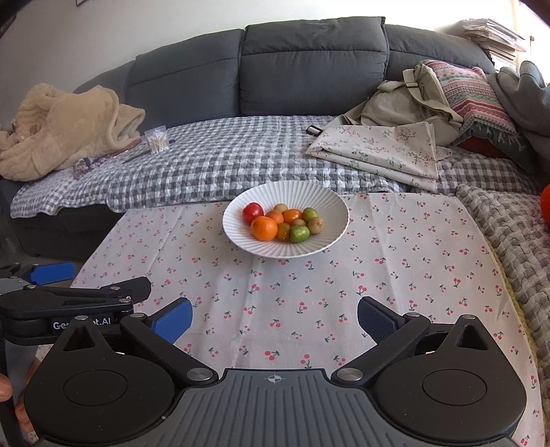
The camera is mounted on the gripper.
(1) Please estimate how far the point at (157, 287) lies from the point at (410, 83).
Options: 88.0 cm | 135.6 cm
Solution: 88.0 cm
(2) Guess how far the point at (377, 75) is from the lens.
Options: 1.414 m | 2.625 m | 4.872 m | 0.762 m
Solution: 0.762 m
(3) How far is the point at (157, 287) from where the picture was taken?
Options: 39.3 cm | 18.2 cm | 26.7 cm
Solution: 39.3 cm
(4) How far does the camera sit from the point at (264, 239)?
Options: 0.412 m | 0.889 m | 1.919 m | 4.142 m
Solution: 0.412 m
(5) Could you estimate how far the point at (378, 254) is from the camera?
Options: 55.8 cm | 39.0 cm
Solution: 39.0 cm
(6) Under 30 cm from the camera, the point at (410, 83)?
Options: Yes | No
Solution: No
